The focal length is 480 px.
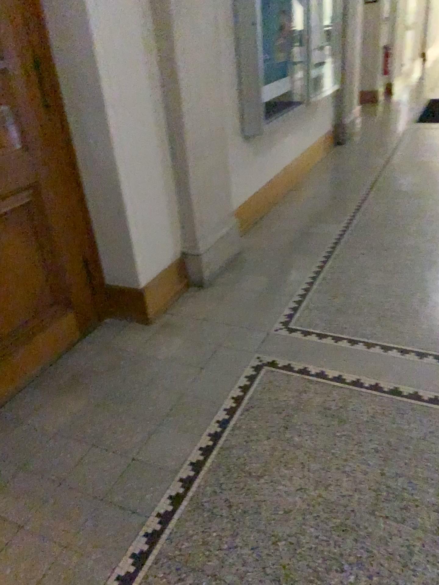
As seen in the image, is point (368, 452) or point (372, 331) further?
point (372, 331)

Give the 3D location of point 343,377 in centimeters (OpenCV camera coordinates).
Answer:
(58, 43, 226)

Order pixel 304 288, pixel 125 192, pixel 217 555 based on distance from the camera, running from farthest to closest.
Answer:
pixel 304 288
pixel 125 192
pixel 217 555

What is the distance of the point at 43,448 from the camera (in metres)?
2.02

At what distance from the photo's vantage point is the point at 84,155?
2455 millimetres

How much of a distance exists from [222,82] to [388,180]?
2.12 meters

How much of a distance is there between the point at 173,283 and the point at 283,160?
2379 millimetres

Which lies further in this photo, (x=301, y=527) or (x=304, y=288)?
(x=304, y=288)

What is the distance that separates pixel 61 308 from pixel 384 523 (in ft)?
6.00

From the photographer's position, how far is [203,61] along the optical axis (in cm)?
312

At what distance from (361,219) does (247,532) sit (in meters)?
2.90

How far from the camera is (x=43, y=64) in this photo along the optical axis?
2.24 metres

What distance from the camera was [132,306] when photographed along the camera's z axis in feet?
9.14

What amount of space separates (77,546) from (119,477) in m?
0.29

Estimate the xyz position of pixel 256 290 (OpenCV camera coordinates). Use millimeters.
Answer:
(238, 26, 3061)

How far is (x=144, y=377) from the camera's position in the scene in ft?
7.84

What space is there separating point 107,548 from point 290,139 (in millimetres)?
4289

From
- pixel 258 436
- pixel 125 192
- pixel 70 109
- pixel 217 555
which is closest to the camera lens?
pixel 217 555

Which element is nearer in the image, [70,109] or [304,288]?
[70,109]

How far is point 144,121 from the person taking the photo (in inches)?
104

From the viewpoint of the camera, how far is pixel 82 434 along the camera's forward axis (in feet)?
6.80

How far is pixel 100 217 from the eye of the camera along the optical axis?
2.59m

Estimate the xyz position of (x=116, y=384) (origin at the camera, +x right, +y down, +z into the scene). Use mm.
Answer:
(-496, 476, 2357)
